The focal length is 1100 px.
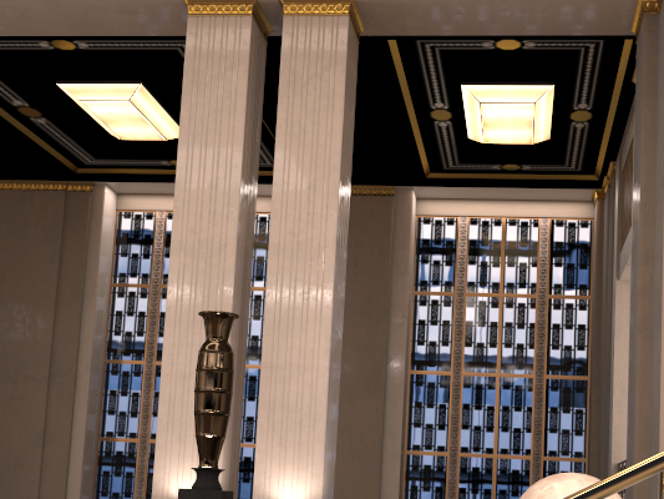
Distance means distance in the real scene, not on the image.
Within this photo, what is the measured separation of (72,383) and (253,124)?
812 centimetres

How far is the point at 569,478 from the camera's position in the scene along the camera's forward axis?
4368 millimetres

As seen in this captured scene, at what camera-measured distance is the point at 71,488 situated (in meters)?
18.1

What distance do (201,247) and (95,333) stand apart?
788cm

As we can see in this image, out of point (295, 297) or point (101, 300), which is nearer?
point (295, 297)

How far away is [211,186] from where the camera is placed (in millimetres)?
11580

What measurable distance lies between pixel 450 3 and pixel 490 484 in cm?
873

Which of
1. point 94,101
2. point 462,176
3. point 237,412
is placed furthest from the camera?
point 462,176

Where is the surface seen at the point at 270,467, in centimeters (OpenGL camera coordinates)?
(-61, -216, -1079)

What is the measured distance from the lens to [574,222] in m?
18.3

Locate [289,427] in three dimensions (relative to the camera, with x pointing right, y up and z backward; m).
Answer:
(-0.42, -1.77, -10.85)

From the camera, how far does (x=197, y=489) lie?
9377 millimetres

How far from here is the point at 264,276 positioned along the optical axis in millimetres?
18975

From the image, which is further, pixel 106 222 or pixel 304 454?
pixel 106 222

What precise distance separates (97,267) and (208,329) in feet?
31.2

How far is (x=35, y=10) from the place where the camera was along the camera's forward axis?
1261 cm

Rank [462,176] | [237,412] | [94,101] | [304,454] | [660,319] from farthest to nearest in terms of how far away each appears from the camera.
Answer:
[462,176] > [94,101] > [237,412] > [304,454] > [660,319]

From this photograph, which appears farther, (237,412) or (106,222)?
(106,222)

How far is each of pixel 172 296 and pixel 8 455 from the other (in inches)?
331

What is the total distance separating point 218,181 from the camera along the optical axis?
1158 cm

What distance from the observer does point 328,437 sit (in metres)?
10.9

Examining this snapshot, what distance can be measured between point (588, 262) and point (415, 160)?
11.8 ft

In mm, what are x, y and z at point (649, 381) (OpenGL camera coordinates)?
(3059, -1258, -10360)
